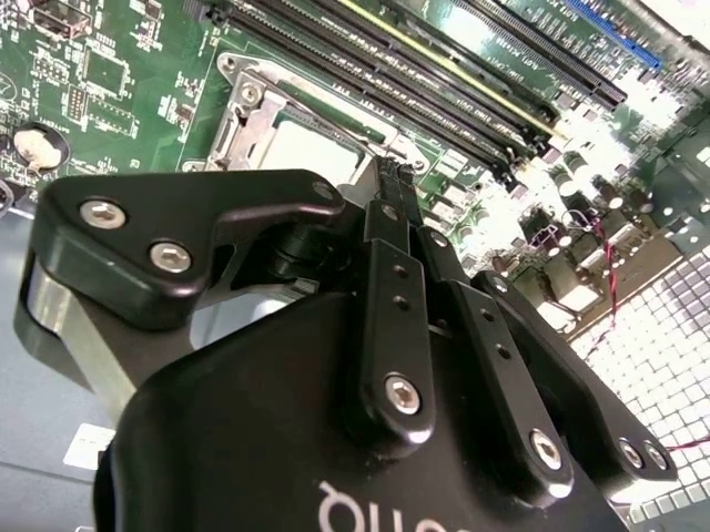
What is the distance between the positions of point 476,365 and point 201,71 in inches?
6.57

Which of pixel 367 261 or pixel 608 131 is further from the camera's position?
pixel 608 131

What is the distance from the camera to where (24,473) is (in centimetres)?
15.8

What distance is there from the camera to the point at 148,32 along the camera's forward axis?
17.6 cm

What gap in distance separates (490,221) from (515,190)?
29 mm

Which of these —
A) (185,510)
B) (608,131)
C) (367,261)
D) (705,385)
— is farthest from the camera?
(608,131)

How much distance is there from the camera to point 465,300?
10.2 cm

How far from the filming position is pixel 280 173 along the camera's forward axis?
0.372 ft

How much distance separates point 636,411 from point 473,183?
4.92 inches

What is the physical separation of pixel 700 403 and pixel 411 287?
148mm

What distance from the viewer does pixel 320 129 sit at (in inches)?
7.69

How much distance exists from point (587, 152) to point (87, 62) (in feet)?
0.741

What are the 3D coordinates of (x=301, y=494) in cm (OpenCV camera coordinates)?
(-0.7, 2.9, 5.6)

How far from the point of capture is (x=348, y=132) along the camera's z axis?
19.8 centimetres

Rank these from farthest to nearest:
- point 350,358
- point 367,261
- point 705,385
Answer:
1. point 705,385
2. point 367,261
3. point 350,358

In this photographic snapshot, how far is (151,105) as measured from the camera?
195 millimetres

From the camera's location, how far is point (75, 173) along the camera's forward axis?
21.9 centimetres

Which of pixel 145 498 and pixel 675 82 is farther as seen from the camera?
pixel 675 82

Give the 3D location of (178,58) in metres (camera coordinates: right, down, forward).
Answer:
(-0.073, -0.086, 0.182)

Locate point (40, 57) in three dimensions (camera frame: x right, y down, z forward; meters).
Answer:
(-0.131, -0.087, 0.183)

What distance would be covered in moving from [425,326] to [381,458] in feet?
0.095

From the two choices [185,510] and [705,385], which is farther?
[705,385]

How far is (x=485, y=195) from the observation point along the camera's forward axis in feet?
0.728
